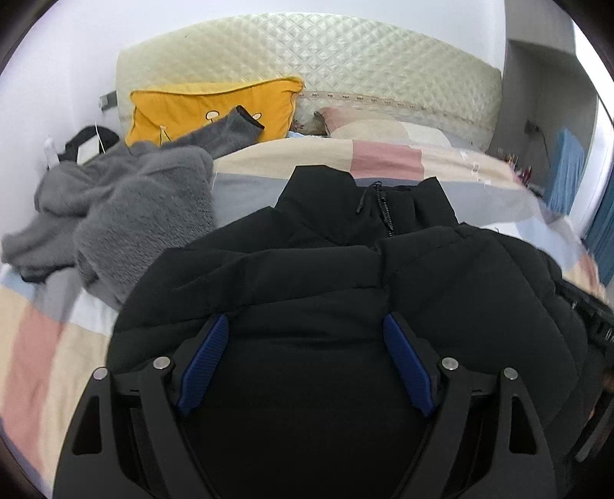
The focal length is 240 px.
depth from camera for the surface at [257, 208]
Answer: Around 35.9 cm.
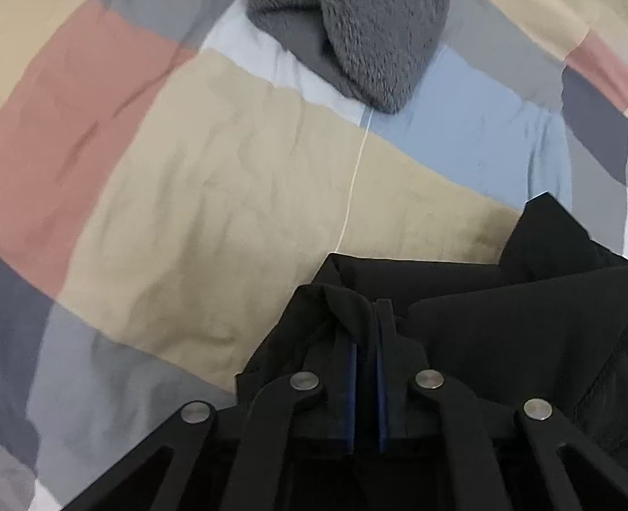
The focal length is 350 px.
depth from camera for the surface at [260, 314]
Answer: Around 22.9 cm.
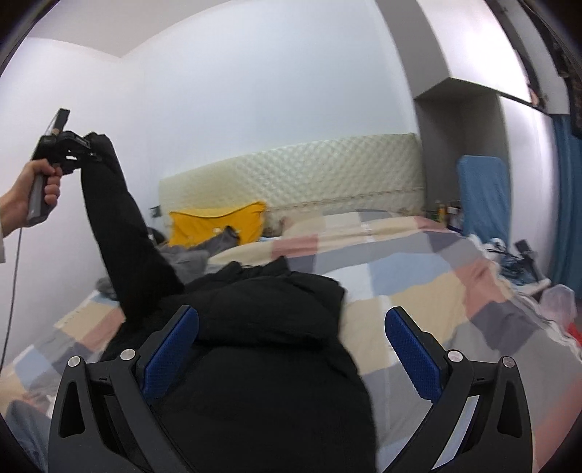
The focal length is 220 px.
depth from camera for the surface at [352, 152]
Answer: Around 115.3 cm.
